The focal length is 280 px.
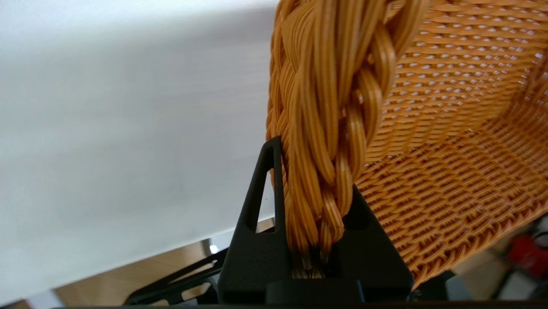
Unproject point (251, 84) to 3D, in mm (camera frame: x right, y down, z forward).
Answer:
(-23, -62, 232)

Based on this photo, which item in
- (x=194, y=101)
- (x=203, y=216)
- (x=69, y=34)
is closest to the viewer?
(x=69, y=34)

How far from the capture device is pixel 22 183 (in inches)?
7.72

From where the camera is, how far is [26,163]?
0.192m

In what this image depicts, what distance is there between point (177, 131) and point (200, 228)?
0.335 feet

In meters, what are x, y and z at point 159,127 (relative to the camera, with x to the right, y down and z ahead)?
(-0.094, -0.024, 0.217)

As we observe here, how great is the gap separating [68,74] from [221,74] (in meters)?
0.102

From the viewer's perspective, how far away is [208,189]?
258mm

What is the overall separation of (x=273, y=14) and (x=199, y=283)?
294mm

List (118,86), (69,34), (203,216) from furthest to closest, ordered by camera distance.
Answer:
(203,216) > (118,86) > (69,34)

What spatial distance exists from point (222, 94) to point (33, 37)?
0.396ft

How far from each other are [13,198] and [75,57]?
114 millimetres

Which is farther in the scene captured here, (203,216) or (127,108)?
(203,216)

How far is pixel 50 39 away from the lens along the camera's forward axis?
16.9 centimetres

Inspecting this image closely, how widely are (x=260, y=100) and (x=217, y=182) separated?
85mm

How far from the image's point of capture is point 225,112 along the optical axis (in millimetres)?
234

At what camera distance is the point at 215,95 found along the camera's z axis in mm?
224

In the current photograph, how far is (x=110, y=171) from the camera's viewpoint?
0.217 meters

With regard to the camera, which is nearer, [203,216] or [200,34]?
[200,34]

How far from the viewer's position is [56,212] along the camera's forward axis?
0.700ft

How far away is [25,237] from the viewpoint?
0.212 metres

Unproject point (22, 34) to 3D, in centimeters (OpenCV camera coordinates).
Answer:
(-15.2, -7.3, 16.4)

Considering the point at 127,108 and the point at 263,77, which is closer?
the point at 127,108
